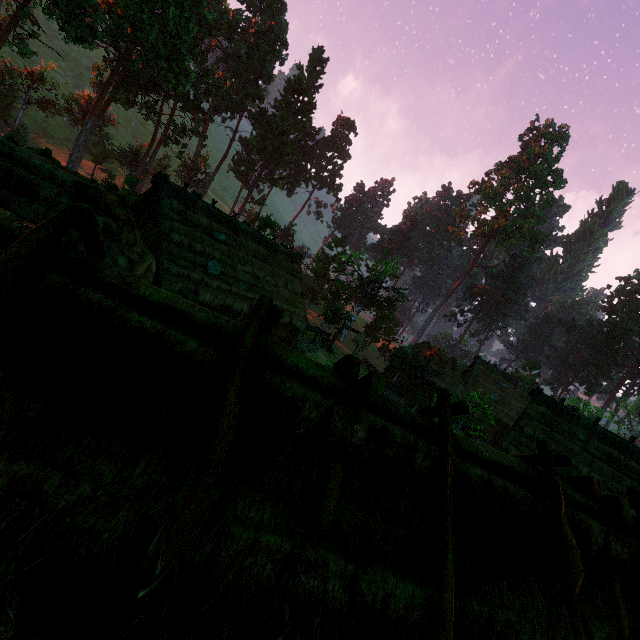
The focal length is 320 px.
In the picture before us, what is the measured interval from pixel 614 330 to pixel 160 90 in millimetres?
81928

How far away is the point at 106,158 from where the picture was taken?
4212 centimetres

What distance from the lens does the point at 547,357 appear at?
229 feet

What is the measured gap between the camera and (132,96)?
3866 centimetres

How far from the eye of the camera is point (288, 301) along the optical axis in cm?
2427

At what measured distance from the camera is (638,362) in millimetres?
56125

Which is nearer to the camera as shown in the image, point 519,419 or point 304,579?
point 304,579

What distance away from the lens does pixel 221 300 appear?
18.8 meters

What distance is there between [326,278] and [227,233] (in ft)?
120

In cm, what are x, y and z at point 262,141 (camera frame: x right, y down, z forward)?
(-943, -2929, 5250)

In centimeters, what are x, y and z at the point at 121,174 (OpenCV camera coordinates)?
(-3090, -2265, 4981)

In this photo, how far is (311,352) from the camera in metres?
30.7

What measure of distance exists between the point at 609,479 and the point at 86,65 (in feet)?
298

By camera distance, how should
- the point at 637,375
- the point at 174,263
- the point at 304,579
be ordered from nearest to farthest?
the point at 304,579
the point at 174,263
the point at 637,375

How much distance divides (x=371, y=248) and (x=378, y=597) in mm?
72130

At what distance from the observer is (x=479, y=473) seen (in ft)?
11.3

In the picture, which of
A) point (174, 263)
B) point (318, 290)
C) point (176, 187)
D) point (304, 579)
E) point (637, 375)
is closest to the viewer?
point (304, 579)

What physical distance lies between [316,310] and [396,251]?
26130 mm

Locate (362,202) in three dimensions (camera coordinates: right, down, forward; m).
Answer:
(9.70, -26.80, 73.00)

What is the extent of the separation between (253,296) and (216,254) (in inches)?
137

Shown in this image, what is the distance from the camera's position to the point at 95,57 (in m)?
63.2

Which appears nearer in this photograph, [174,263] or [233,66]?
[174,263]

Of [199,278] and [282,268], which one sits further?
[282,268]
